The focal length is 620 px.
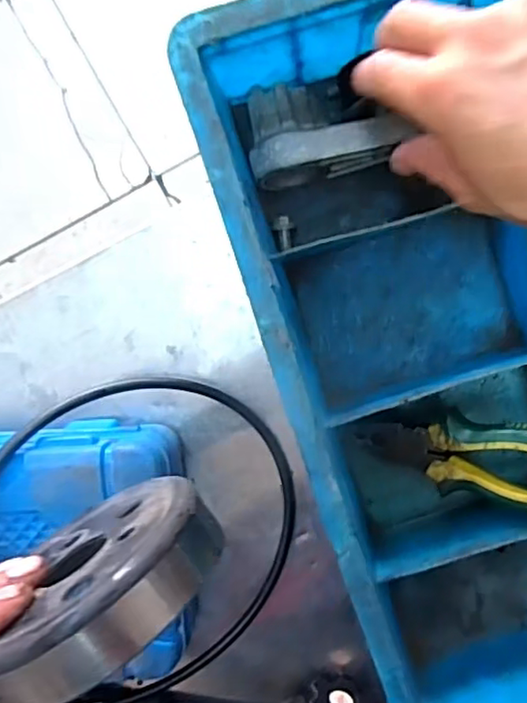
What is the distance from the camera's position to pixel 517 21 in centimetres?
23.4

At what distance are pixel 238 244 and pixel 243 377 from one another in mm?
129

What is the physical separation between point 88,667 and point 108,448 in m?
0.16

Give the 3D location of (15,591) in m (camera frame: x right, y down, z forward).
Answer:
(-0.092, 0.095, 0.257)

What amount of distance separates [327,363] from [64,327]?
17.3 cm

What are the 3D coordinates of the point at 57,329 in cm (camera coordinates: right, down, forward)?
(-12.7, -1.1, 44.3)

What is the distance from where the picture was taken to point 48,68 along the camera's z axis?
1272mm

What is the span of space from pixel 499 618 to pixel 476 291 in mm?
239

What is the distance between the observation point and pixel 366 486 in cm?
42.7

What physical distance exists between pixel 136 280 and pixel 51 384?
90 millimetres

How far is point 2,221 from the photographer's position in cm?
130.2

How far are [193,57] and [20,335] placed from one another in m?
0.22

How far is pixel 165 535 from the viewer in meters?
0.25

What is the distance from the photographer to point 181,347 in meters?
0.44

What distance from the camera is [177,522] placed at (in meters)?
0.26

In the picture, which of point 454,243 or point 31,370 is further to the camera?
point 31,370

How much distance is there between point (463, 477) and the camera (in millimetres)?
365

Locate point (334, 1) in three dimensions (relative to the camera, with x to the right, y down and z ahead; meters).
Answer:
(0.039, -0.167, 0.315)

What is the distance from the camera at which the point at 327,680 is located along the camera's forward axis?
43.9 centimetres
